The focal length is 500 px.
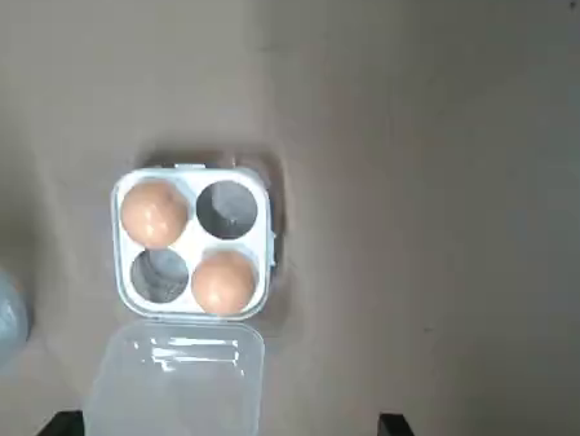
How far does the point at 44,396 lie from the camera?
393mm

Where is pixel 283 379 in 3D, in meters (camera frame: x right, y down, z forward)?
(-0.005, 0.127, 0.387)

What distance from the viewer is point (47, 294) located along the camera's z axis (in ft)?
1.224

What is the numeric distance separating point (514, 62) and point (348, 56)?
0.106 m

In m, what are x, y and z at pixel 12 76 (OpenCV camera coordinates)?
(-0.190, -0.096, 0.338)

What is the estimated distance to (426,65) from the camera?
1.101 feet

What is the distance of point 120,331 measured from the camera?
1.135 ft

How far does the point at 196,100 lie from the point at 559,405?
356 millimetres

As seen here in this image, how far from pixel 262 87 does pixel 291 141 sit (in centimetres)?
4.0

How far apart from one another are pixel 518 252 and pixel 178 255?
239mm

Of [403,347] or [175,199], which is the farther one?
[403,347]

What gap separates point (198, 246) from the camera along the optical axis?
32.5cm

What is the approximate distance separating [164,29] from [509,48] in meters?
0.221

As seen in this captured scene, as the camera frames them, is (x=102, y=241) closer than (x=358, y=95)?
No

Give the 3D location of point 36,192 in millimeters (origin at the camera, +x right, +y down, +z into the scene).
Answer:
(-184, -19, 356)

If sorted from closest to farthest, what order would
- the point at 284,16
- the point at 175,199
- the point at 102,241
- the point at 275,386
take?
the point at 175,199 < the point at 284,16 < the point at 102,241 < the point at 275,386

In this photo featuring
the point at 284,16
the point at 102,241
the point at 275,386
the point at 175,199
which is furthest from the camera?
the point at 275,386

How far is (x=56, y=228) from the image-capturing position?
0.362 metres

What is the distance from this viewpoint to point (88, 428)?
0.261 metres

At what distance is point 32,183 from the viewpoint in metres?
0.354

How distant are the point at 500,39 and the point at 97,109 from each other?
0.877 ft

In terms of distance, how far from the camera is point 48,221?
0.360 metres

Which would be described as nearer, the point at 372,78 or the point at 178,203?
the point at 178,203
